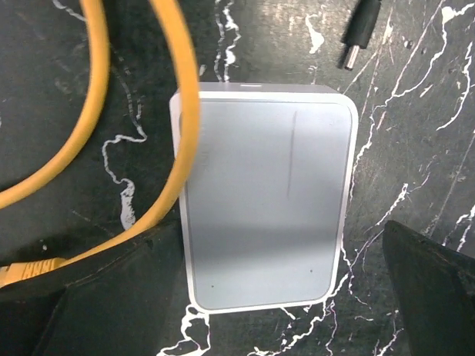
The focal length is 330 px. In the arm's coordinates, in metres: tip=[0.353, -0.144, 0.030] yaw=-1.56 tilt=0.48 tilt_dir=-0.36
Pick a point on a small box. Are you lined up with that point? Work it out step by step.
Small box: at (268, 200)
Where the gripper would land: (282, 227)
Error right in the image ≈ -0.007 m
Error up in the image ≈ 0.017 m
Image right, in the arm's axes = (cos(yaw), sin(yaw)) = (cos(-1.56), sin(-1.56)) = (0.011, -1.000)
Image up, in the arm's axes = (-sin(yaw), cos(yaw)) = (1.000, 0.011)
Move = error right · image right + error up · image up = -0.007 · (0.011, -1.000) + 0.017 · (1.000, 0.011) = (0.017, 0.007) m
New position = tip + move = (0.353, -0.144) + (0.017, 0.007) = (0.370, -0.137) m
Distance to move = √(0.017² + 0.007²) = 0.018 m
Lined up (within 0.02 m)? 0.018 < 0.02, so yes
